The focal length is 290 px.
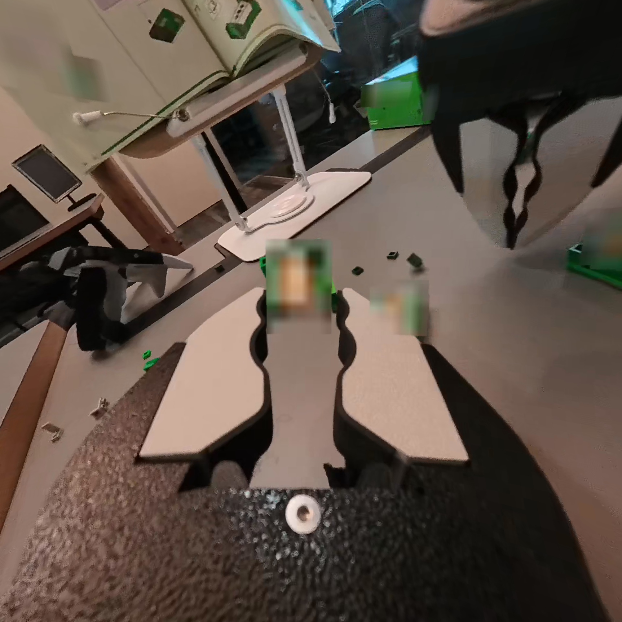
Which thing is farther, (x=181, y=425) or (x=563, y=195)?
(x=563, y=195)

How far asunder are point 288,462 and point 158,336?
0.783 ft

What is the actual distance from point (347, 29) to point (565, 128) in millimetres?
4026

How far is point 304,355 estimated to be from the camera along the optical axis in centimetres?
22.1

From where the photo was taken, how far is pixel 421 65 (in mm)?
119

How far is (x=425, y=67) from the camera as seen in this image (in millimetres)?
118

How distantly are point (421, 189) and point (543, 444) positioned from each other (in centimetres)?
29.0

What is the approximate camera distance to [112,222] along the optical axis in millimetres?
2996

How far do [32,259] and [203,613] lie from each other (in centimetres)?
177.2

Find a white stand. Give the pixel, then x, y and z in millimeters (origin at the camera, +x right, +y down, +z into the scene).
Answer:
(291,206), at (-31, -156, 432)

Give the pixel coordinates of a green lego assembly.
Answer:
(299, 284)

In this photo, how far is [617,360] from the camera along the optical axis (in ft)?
0.468

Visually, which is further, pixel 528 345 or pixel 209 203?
pixel 209 203

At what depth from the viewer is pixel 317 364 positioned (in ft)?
0.689

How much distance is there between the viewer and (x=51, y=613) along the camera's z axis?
0.124ft

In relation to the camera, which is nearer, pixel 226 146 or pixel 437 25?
pixel 437 25

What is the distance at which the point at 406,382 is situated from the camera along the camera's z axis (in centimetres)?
8.1

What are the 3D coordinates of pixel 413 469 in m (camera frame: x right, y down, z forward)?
(0.022, 0.034, 0.063)

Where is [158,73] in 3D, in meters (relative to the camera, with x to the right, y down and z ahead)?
(-0.149, -0.230, 0.276)

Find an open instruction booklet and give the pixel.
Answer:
(179, 22)
